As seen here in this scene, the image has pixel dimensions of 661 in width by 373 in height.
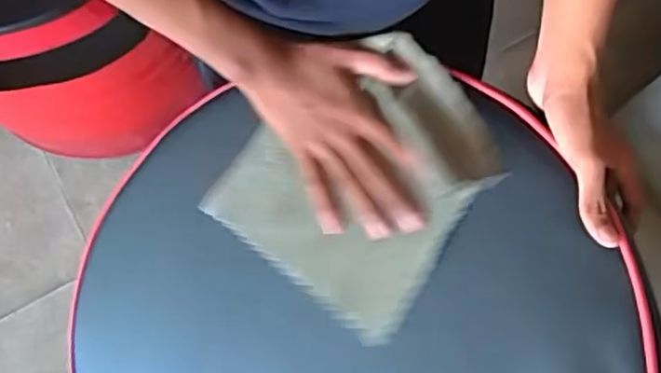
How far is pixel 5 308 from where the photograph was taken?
1.300 meters

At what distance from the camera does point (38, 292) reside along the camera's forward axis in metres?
1.314

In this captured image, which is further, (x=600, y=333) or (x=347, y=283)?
(x=347, y=283)

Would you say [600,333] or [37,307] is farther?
[37,307]

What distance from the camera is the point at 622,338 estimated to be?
471 millimetres

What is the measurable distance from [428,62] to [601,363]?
0.878 feet

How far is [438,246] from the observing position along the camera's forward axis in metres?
0.520

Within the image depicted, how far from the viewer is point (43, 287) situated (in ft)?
4.320

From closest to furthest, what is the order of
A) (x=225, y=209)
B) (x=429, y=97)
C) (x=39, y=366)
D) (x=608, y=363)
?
(x=608, y=363) → (x=429, y=97) → (x=225, y=209) → (x=39, y=366)

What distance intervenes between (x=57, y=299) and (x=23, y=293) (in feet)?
0.220

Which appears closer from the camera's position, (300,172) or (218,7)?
(218,7)

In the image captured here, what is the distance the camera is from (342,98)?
546 mm

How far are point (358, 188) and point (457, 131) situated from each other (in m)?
0.095

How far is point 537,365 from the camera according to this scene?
0.501 metres

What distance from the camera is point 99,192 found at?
1.397m

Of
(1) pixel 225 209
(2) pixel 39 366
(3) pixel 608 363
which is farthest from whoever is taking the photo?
(2) pixel 39 366

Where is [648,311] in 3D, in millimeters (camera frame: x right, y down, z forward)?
(229, 90, 465)

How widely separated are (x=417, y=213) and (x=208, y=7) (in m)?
0.235

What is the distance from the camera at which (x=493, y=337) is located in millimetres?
520

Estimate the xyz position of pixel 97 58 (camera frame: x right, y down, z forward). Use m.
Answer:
(-0.369, -0.202, 1.020)

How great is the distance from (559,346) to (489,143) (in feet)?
0.543

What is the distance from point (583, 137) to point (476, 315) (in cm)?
16.6

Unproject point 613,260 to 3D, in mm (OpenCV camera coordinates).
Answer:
(211, 55, 480)
